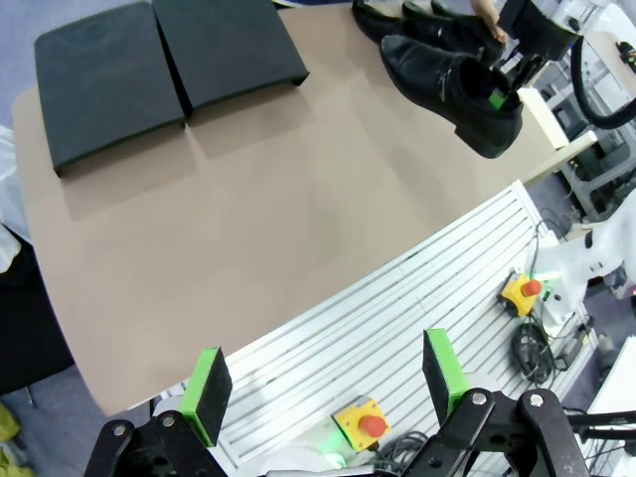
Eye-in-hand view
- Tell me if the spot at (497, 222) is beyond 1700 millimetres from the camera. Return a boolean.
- false
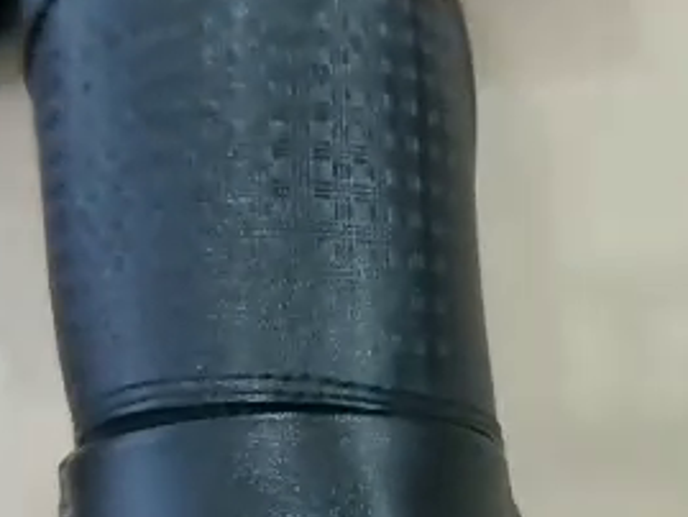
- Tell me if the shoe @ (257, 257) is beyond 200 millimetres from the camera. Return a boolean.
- false
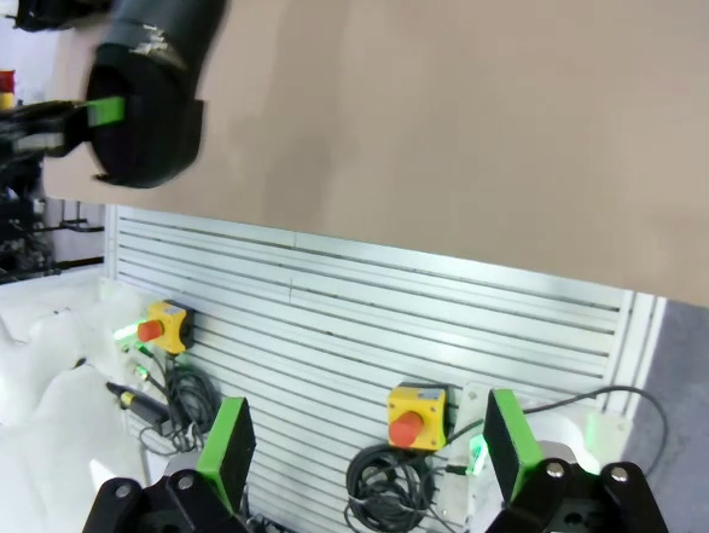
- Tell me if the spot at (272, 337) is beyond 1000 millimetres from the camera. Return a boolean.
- false
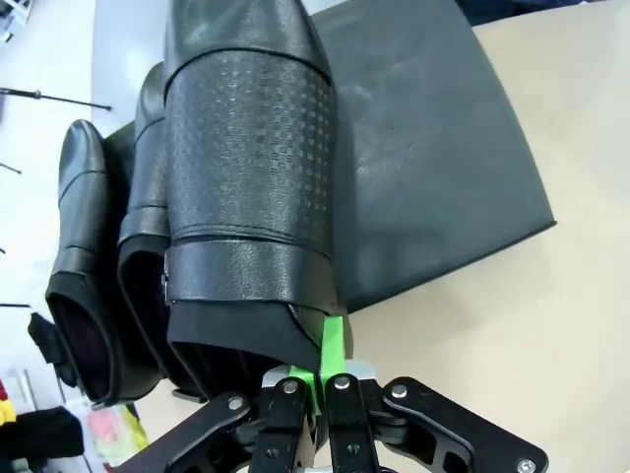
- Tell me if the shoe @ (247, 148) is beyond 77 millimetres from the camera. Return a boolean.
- true
